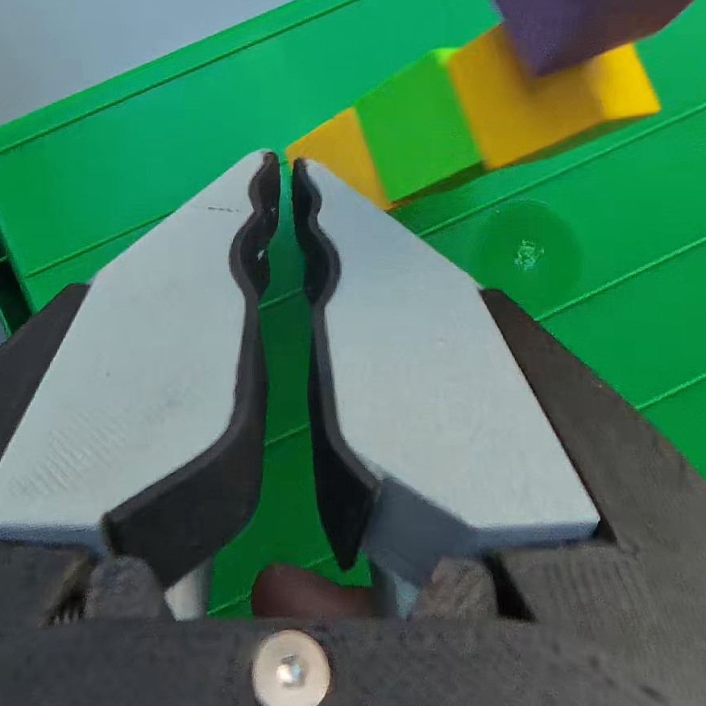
(1) Any idea how far point column 392, row 384 is from point column 334, row 602 in mm?
Solution: 119
(2) Which is farther out, point column 692, row 502 or point column 687, row 438?
Solution: point column 687, row 438
(3) Please give distance of point column 124, row 669 from point column 188, row 194. Answer in mm.
Solution: 138
(4) Find the depth of point column 392, row 384. Answer in mm.
Solution: 83
(5) How far away from the viewer does point column 188, row 194 sit in mm?
Solution: 170
(6) How far back from the lens is point column 87, row 576 in mm?
Solution: 63
